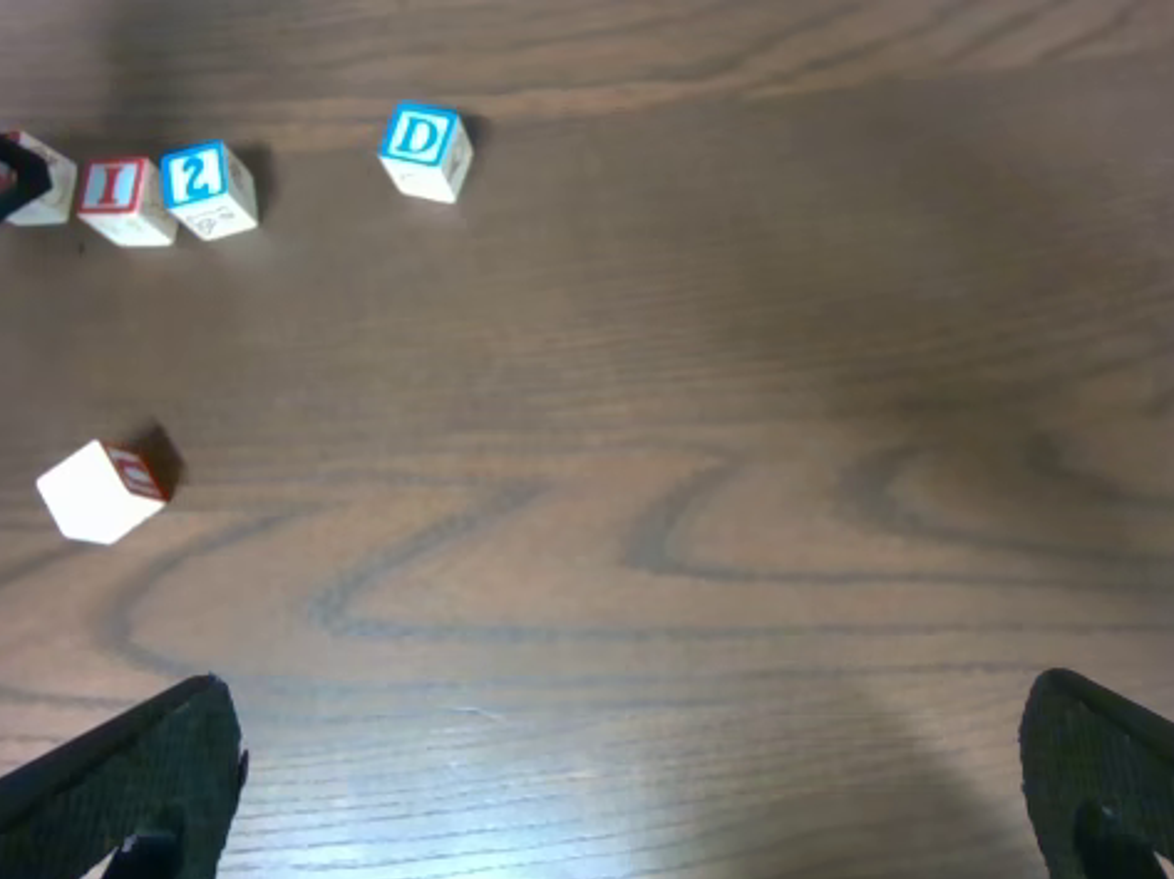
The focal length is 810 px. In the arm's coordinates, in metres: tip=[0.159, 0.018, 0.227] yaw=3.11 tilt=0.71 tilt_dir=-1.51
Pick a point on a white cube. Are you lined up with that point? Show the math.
White cube: pixel (98, 487)
Going straight down, the gripper lands at: (666, 689)
Gap right in the image ≈ -0.237 m
Gap up in the image ≈ 0.080 m
Image right, in the arm's axes = (cos(yaw), sin(yaw)) = (cos(3.11), sin(3.11)) = (-1.000, 0.032)
Image up, in the arm's axes = (-sin(yaw), cos(yaw)) = (-0.032, -1.000)
Move = gap right × image right + gap up × image up = -0.237 × (-1.000, 0.032) + 0.080 × (-0.032, -1.000) = (0.234, -0.088) m
New position = tip + move = (0.159, 0.018) + (0.234, -0.088) = (0.393, -0.070) m
Distance to move = √(0.234² + (-0.088)²) = 0.250 m
Lined up (within 0.02 m)? 0.250 ≥ 0.02, so no
